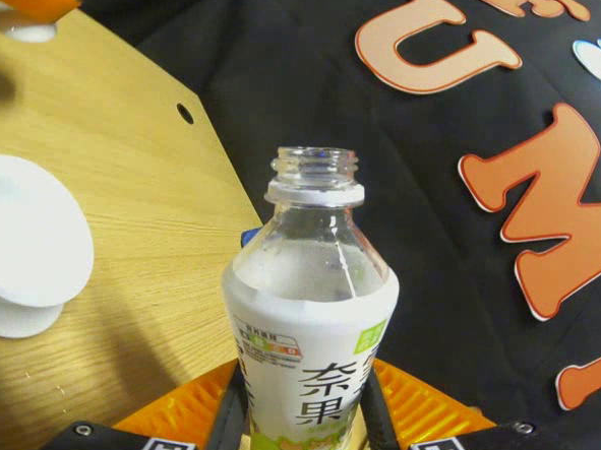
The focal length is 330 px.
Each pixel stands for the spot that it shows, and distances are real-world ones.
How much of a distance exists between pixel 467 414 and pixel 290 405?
0.061 m

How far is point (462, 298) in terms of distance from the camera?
500 mm

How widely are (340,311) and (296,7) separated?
72.6cm

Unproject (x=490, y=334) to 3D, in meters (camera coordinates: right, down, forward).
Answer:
(0.339, 0.223, 0.478)

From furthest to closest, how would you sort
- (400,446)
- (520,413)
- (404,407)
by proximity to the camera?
(520,413) → (404,407) → (400,446)

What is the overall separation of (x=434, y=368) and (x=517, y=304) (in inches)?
7.93

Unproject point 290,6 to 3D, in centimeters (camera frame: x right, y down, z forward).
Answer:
(-2.1, -53.1, 54.9)

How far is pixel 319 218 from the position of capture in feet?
0.306

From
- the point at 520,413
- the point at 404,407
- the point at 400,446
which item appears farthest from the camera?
the point at 520,413

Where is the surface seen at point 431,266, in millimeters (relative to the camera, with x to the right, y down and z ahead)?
(224, 81, 520)

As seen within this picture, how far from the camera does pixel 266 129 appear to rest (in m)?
0.607

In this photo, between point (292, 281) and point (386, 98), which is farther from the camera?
point (386, 98)

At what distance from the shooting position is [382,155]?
54.2 centimetres

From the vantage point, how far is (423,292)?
1.723 ft

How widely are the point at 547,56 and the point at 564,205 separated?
36.1 cm

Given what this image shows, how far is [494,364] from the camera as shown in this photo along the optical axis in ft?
1.547

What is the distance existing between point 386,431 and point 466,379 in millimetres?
564

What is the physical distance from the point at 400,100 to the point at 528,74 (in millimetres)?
282

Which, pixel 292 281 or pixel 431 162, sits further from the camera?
pixel 431 162

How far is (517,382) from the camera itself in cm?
44.9

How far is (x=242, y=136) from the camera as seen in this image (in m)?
0.626

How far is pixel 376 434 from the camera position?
8.4 cm
